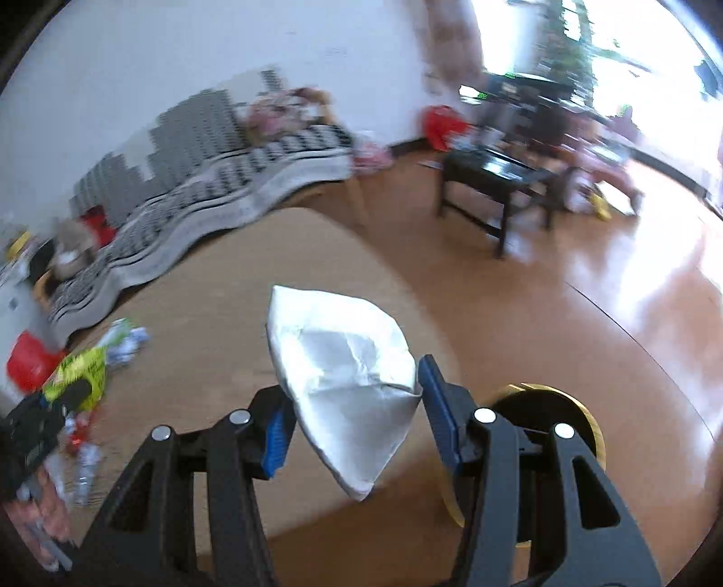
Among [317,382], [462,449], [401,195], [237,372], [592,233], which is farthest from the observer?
[401,195]

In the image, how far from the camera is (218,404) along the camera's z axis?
0.780 ft

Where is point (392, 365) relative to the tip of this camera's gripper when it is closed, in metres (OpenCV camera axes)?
(0.010, -0.011, -0.032)

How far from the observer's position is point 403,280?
3.127ft

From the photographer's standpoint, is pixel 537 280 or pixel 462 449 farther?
pixel 537 280

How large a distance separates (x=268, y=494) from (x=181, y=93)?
1.73m

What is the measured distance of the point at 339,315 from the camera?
0.10m

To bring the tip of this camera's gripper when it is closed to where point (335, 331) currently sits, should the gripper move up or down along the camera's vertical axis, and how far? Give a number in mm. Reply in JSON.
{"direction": "up", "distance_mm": 24}

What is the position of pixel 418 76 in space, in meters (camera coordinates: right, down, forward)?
(0.415, -1.635, 1.549)

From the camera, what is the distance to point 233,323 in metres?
0.32

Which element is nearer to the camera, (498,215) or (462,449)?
(462,449)

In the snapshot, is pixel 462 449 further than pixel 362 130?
No

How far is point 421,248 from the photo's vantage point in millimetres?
1057

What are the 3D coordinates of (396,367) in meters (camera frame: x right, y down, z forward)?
(0.012, 0.026, 0.098)

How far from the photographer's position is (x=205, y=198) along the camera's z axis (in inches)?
32.83

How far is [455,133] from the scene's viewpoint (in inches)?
67.05

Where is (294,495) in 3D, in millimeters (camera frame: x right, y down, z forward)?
(-51, 151, 165)

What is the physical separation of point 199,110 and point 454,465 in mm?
1671

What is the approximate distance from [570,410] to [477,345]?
40.2cm

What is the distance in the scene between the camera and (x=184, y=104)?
3.224 feet

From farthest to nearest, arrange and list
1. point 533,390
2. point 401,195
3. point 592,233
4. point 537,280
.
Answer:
point 401,195
point 592,233
point 537,280
point 533,390

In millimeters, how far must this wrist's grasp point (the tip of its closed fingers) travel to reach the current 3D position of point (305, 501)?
128

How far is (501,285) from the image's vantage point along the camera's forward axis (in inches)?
32.55

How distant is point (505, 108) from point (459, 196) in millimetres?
1208

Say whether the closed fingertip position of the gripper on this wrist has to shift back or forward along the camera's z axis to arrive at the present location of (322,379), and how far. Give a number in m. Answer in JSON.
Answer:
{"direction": "back", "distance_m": 0.042}

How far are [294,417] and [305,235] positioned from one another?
0.37 meters

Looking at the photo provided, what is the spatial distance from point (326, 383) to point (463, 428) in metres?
0.05
